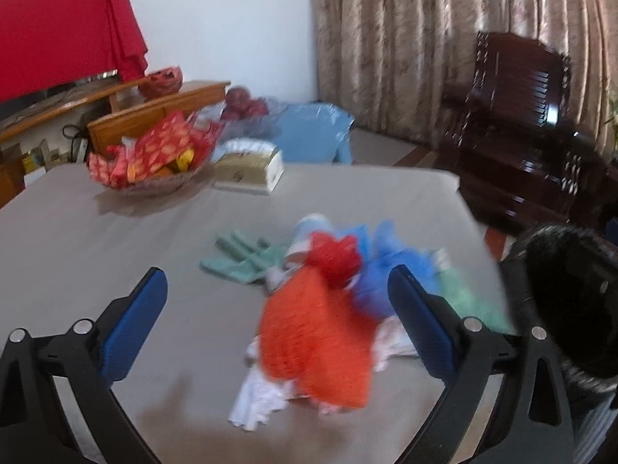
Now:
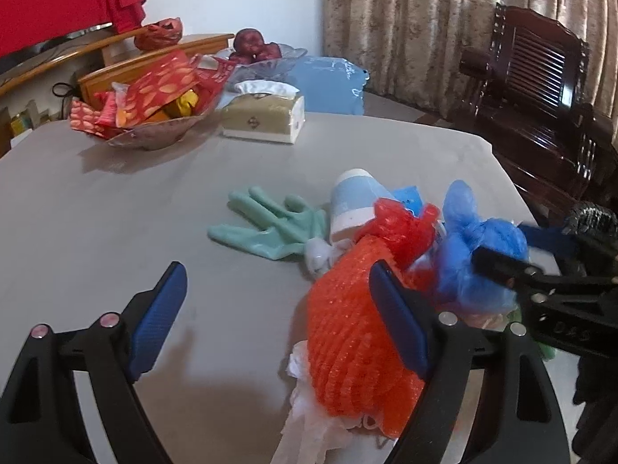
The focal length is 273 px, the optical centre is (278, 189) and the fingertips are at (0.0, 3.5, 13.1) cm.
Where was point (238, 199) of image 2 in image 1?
[222, 239]
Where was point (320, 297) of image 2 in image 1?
[271, 305]
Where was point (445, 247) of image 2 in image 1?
[365, 271]
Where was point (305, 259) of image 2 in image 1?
[266, 282]
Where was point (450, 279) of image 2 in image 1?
[364, 295]
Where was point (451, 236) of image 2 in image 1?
[372, 262]
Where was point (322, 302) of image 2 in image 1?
[272, 307]
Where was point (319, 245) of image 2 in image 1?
[276, 271]
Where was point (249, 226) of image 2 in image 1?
[229, 258]
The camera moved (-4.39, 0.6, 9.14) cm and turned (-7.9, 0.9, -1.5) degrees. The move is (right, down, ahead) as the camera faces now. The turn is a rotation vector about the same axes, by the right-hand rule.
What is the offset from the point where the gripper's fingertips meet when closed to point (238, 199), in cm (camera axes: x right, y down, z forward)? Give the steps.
Match in image 1: (222, 239)
Lens distortion: too large to triangulate
Estimated depth ≈ 28.7 cm
Right of the camera = (x − centre x) × depth / focal length = (238 − 278) × 28.7 / 273 = -4.2 cm
Down from the camera = (y − centre y) × depth / focal length = (199 − 189) × 28.7 / 273 = 1.1 cm
From the fingertips = (right, down, depth) − fingertips = (-4.2, 1.1, 28.7) − (0.0, 3.5, 13.1) = (-4.2, -2.4, 15.6) cm
Between the fingers? no
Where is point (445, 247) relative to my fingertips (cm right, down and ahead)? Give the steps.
Match in image 1: (365, 271)
Lens distortion: too large to triangulate
Estimated depth ≈ 16.2 cm
Right of the camera ≈ 11.6 cm
Down from the camera ≈ 4.0 cm
From the fingertips = (right, down, depth) − fingertips = (11.6, 4.0, 16.2) − (0.0, 3.5, 13.1) = (11.6, 0.5, 3.1) cm
Between the fingers? no
